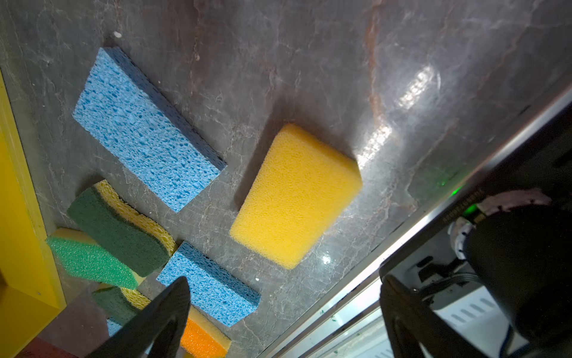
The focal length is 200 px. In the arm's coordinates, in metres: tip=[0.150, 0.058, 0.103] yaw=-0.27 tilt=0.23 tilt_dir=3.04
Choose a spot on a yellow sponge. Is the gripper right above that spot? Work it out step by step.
Yellow sponge: at (307, 184)
Going straight down, the gripper lands at: (300, 198)
Offset right in the image ≈ 0.004 m
Offset up in the image ≈ 0.012 m
Image right, in the arm's axes = (cos(yaw), sin(yaw)) = (cos(-0.27), sin(-0.27)) = (0.964, -0.267)
Image up, in the arm's axes = (-sin(yaw), cos(yaw)) = (0.267, 0.964)
Move = offset right × image right + offset up × image up = 0.004 × (0.964, -0.267) + 0.012 × (0.267, 0.964) = (0.007, 0.011) m
Goal = tip + move = (0.150, 0.058) + (0.007, 0.011) = (0.157, 0.069) m
Length of the move = √(0.007² + 0.011²) = 0.013 m
Lined up (within 0.02 m)? 0.013 < 0.02, so yes
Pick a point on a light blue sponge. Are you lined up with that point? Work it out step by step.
Light blue sponge: at (124, 111)
Going straight down, the gripper lands at: (300, 198)
Offset right in the image ≈ -0.152 m
Offset up in the image ≈ 0.051 m
Image right, in the arm's axes = (cos(yaw), sin(yaw)) = (cos(-0.27), sin(-0.27)) = (0.964, -0.267)
Image up, in the arm's axes = (-sin(yaw), cos(yaw)) = (0.267, 0.964)
Move = offset right × image right + offset up × image up = -0.152 × (0.964, -0.267) + 0.051 × (0.267, 0.964) = (-0.133, 0.090) m
Goal = tip + move = (0.150, 0.058) + (-0.133, 0.090) = (0.017, 0.148) m
Length of the move = √((-0.133)² + 0.090²) = 0.161 m
Lined up (within 0.02 m)? 0.161 ≥ 0.02, so no
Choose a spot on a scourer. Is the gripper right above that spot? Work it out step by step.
Scourer: at (88, 262)
Going straight down, the gripper lands at: (300, 198)
Offset right in the image ≈ -0.284 m
Offset up in the image ≈ -0.142 m
Image right, in the arm's axes = (cos(yaw), sin(yaw)) = (cos(-0.27), sin(-0.27)) = (0.964, -0.267)
Image up, in the arm's axes = (-sin(yaw), cos(yaw)) = (0.267, 0.964)
Move = offset right × image right + offset up × image up = -0.284 × (0.964, -0.267) + (-0.142) × (0.267, 0.964) = (-0.312, -0.061) m
Goal = tip + move = (0.150, 0.058) + (-0.312, -0.061) = (-0.162, -0.003) m
Length of the move = √((-0.312)² + (-0.061)²) = 0.318 m
Lined up (within 0.02 m)? 0.318 ≥ 0.02, so no
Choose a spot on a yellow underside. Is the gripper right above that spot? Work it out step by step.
Yellow underside: at (144, 223)
Going straight down, the gripper lands at: (300, 198)
Offset right in the image ≈ -0.179 m
Offset up in the image ≈ -0.067 m
Image right, in the arm's axes = (cos(yaw), sin(yaw)) = (cos(-0.27), sin(-0.27)) = (0.964, -0.267)
Image up, in the arm's axes = (-sin(yaw), cos(yaw)) = (0.267, 0.964)
Move = offset right × image right + offset up × image up = -0.179 × (0.964, -0.267) + (-0.067) × (0.267, 0.964) = (-0.190, -0.017) m
Goal = tip + move = (0.150, 0.058) + (-0.190, -0.017) = (-0.040, 0.041) m
Length of the move = √((-0.190)² + (-0.017)²) = 0.191 m
Lined up (within 0.02 m)? 0.191 ≥ 0.02, so no
